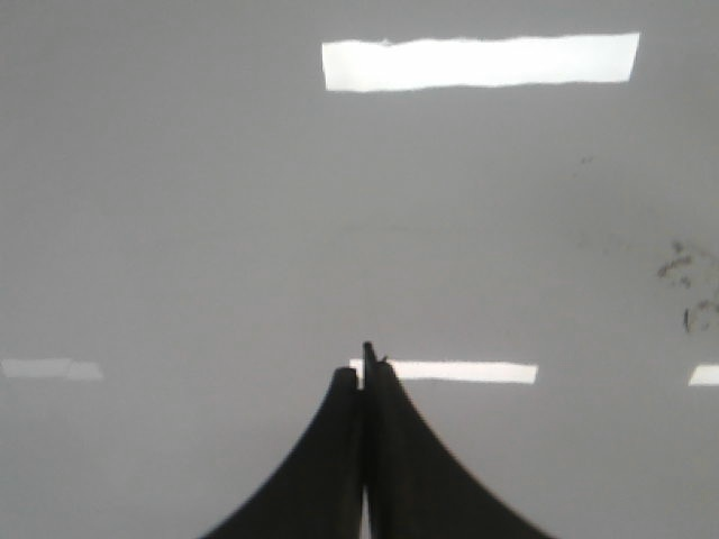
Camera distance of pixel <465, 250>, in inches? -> 14.6 in.
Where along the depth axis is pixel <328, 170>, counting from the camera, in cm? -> 39.1 cm.
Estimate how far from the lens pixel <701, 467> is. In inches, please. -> 12.9 in.
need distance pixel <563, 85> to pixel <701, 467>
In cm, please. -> 26.0 cm.
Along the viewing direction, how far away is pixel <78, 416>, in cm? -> 35.8 cm.
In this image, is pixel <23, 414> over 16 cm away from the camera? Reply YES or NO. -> YES.
